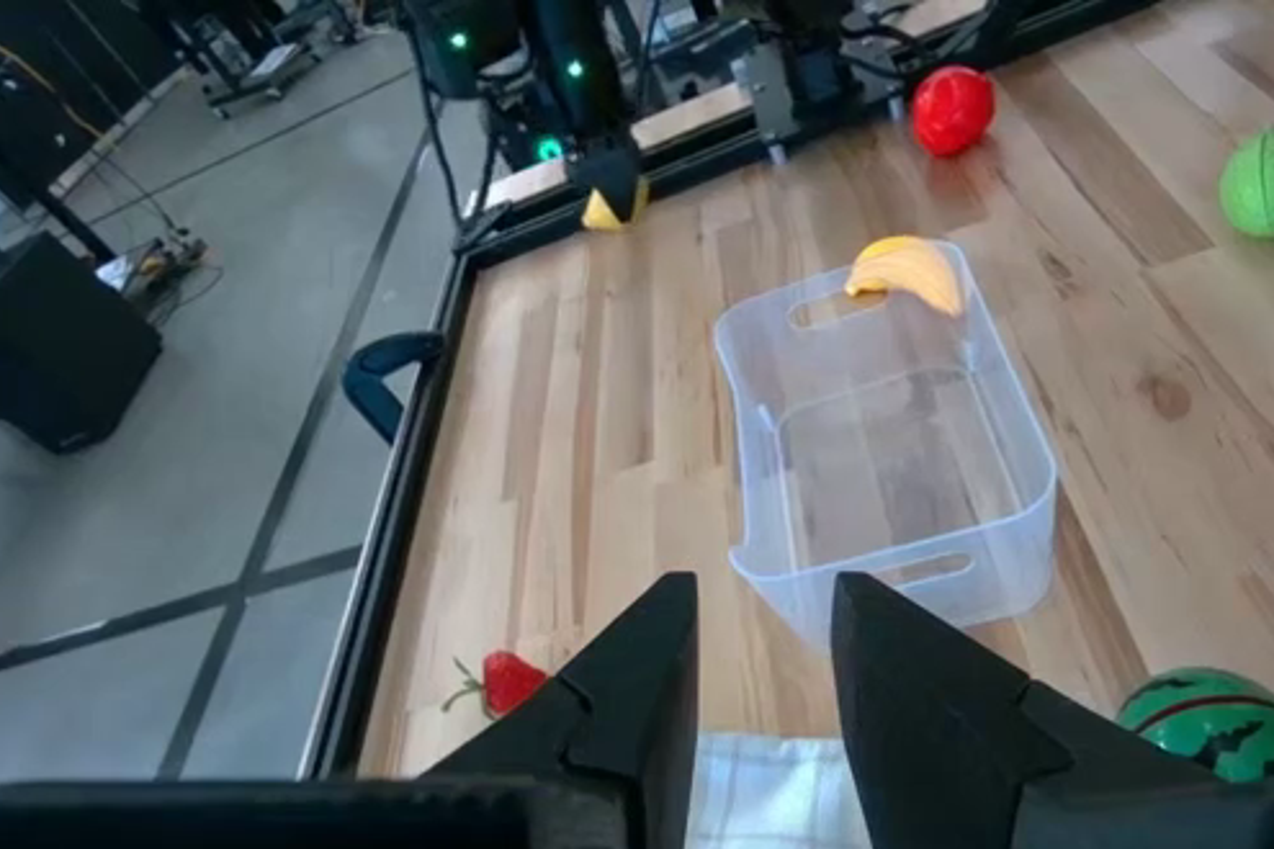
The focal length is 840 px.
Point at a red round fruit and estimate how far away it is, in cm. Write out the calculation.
Position in the image: (950, 111)
Endpoints: (953, 68), (953, 153)
Apparent size = 153 - 68 = 85 px
Physical size: about 6.0 cm
Depth = focal length * physical size / apparent size = 840 * 6.0 / 85 = 59.3 cm
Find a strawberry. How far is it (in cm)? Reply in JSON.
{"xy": [510, 677], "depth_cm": 45.8}
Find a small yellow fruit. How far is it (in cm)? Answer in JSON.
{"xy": [899, 261], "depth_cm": 53.8}
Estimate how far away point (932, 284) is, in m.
0.519
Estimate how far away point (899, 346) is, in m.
0.534
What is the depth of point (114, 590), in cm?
256.4
